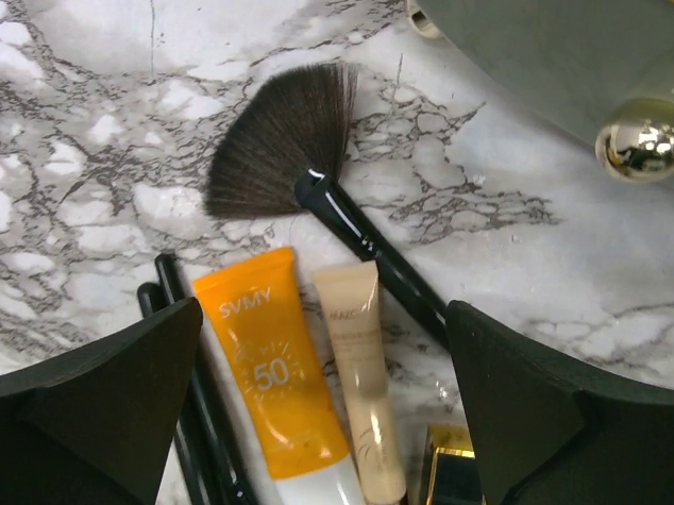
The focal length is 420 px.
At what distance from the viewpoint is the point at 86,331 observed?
0.196 m

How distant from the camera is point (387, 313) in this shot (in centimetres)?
18.1

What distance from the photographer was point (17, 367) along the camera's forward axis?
200mm

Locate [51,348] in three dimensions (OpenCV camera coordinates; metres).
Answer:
(-0.136, 0.046, 0.198)

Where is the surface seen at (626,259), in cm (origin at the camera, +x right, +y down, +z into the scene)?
(12.1, 0.3, 17.1)

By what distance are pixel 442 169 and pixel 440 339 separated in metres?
0.072

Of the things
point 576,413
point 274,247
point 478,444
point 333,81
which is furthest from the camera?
point 274,247

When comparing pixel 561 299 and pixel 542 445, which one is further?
pixel 561 299

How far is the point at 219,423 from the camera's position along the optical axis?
18.4 cm

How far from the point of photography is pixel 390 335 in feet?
0.596

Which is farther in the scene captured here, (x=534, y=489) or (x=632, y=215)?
(x=632, y=215)

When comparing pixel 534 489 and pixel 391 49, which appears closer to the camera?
pixel 534 489

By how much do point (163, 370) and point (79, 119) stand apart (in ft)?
0.452

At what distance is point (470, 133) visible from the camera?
0.572ft

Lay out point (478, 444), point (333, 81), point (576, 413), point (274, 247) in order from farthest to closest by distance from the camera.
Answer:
point (274, 247) > point (333, 81) > point (478, 444) > point (576, 413)

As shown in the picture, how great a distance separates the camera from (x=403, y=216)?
0.179 metres

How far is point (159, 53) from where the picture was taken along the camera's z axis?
186 mm

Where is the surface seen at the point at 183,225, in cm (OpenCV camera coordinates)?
(-6.9, -1.2, 18.8)

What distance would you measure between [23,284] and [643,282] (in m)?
0.278

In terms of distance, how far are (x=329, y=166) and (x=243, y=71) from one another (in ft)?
0.196

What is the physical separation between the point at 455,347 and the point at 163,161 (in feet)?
0.483

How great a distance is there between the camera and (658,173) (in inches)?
4.53

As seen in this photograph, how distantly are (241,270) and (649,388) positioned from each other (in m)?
0.143
